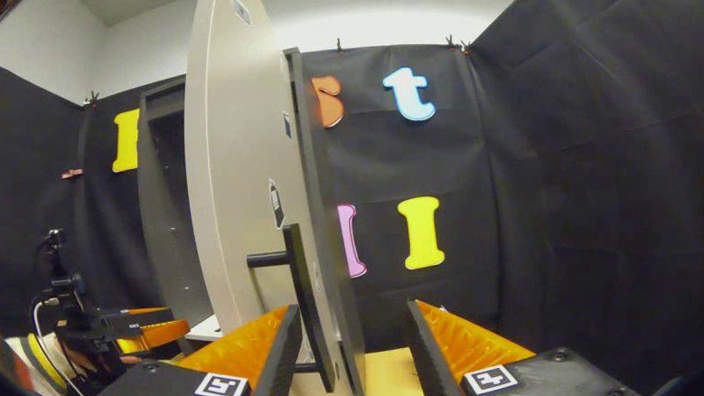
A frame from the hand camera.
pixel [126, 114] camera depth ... 89 centimeters
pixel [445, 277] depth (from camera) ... 91 centimeters
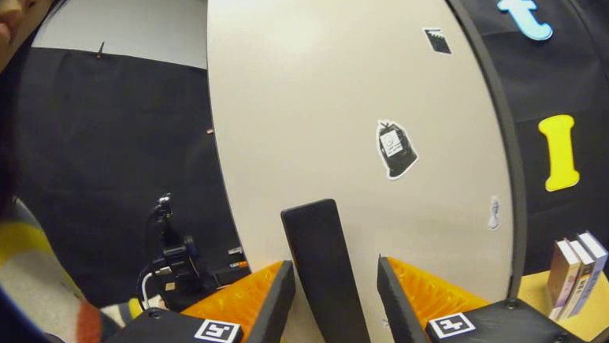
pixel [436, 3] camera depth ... 25 centimeters
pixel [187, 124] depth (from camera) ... 110 centimeters
